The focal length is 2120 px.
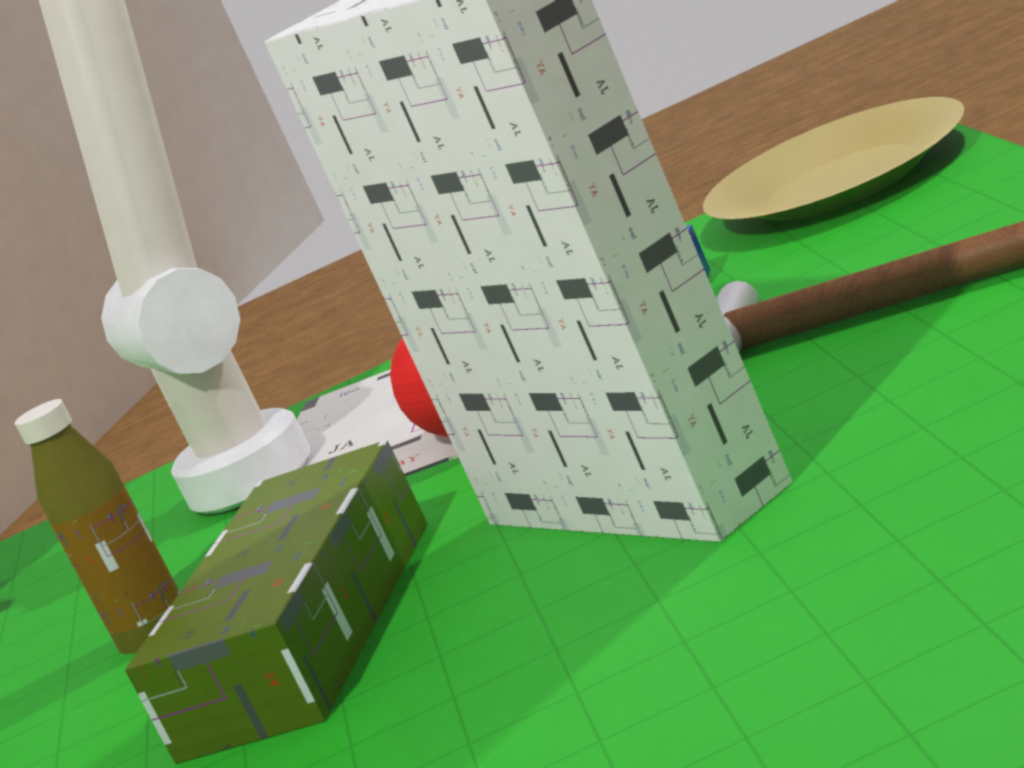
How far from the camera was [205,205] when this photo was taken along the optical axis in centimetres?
596.8

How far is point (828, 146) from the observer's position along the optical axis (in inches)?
63.53

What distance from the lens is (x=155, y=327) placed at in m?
1.387

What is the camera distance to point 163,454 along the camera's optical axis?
4.844 metres

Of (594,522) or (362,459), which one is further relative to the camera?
(362,459)

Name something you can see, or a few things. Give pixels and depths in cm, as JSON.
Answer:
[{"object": "plate", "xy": [835, 162], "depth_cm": 159.1}, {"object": "bottle", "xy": [97, 527], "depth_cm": 123.2}]

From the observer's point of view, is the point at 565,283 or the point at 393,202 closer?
the point at 565,283

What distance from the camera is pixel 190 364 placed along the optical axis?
140.1 cm

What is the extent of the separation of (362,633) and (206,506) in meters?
0.339

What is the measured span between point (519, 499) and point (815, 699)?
33.0 centimetres

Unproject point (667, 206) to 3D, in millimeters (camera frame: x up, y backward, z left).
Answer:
(87, -1034, -76)

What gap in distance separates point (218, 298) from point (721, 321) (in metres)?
0.463

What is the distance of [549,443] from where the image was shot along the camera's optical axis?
3.672ft

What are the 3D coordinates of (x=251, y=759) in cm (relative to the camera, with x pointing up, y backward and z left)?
(-18.6, -104.8, 12.9)

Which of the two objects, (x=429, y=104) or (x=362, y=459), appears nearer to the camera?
(x=429, y=104)

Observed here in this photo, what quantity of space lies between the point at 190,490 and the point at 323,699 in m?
0.406

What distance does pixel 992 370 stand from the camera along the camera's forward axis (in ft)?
3.640

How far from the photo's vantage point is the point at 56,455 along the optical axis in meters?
1.226
